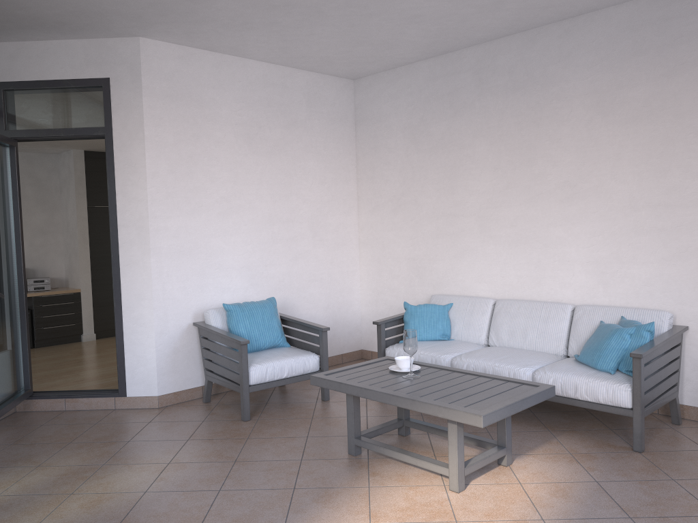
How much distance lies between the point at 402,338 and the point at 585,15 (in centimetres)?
291

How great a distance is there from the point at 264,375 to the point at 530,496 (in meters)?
2.14

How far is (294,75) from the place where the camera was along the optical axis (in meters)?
5.68

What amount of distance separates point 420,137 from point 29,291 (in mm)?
5939

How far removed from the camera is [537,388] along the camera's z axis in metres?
3.29

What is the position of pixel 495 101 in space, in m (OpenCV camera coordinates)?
(1.22, -1.34, 5.04)

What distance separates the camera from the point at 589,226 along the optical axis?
14.9 feet

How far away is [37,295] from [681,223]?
7620 millimetres

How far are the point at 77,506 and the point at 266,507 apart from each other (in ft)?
3.23

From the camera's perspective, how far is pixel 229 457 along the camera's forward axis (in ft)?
12.2

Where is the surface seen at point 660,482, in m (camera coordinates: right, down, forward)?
(1.63, 1.15, 3.15)

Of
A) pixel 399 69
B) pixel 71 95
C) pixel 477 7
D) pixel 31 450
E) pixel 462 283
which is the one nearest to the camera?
pixel 31 450

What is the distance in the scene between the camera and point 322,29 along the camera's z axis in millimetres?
4612

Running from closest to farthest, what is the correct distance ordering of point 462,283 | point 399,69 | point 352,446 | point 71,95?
point 352,446, point 71,95, point 462,283, point 399,69

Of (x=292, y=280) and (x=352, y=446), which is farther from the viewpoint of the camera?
(x=292, y=280)

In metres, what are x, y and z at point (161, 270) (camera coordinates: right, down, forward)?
(-1.49, 0.07, 4.80)

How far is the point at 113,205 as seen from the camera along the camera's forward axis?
471cm

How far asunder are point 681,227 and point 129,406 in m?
4.28

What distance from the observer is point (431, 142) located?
5551 millimetres

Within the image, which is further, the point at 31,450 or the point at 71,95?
the point at 71,95

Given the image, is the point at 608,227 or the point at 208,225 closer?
the point at 608,227

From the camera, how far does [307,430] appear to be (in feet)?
13.7

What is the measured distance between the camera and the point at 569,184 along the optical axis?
4.62m
